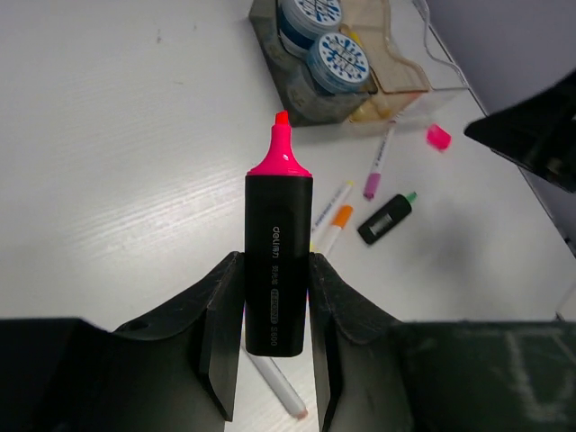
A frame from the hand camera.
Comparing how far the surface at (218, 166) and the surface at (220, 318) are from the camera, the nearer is the surface at (220, 318).
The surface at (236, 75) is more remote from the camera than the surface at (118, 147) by 8.0 cm.
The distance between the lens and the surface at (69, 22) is 31.1 cm.
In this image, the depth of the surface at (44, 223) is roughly 25.2 cm.
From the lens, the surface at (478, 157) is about 52.5 cm away.
